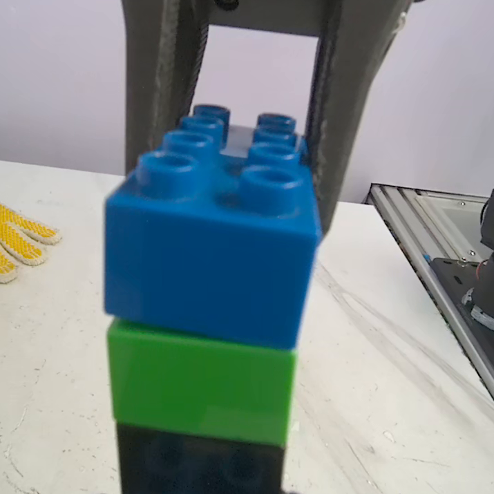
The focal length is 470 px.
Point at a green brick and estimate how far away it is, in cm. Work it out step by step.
Location: (200, 387)
Opposite edges: (110, 370), (289, 400)
Span in the image = sqrt((289 - 110)**2 + (400 - 370)**2) = 181 px
Real span ~ 3.0 cm
Depth = focal length * real span / span in the image = 470 * 3.0 / 181 = 7.8 cm
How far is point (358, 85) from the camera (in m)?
0.100
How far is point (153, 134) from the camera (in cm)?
10.1
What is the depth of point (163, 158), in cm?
7.4
